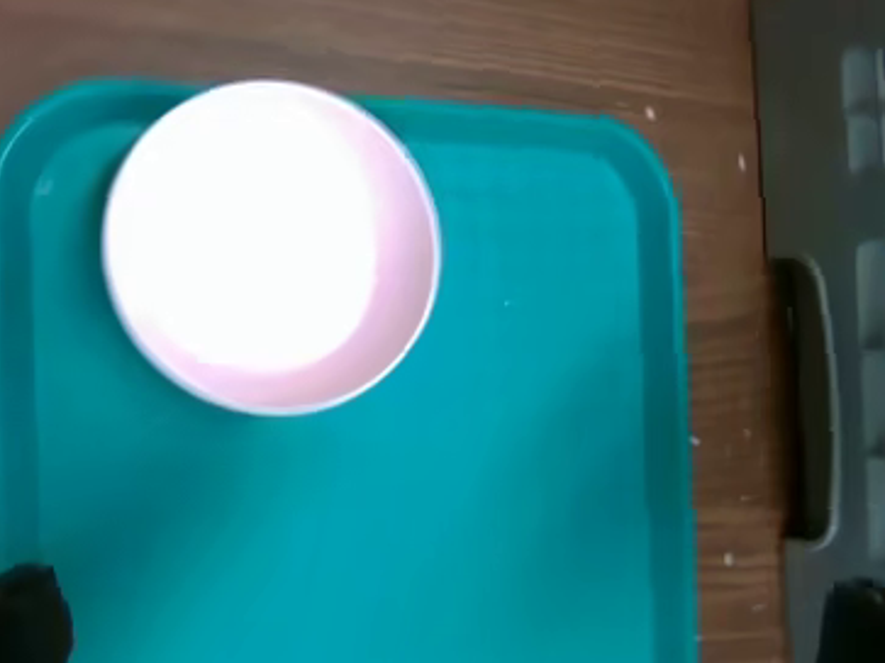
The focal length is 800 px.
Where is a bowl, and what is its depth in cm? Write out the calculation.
Pixel: (274, 254)
Endpoints: (103, 247), (440, 247)
Span in pixels = 440 - 103 = 337 px
True span ~ 12.1 cm
Depth = focal length * true span / span in pixels = 800 * 12.1 / 337 = 28.7 cm
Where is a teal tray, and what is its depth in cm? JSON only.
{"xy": [376, 578], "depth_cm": 34.1}
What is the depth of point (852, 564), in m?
0.40
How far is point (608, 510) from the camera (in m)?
0.39
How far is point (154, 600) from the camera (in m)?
0.31
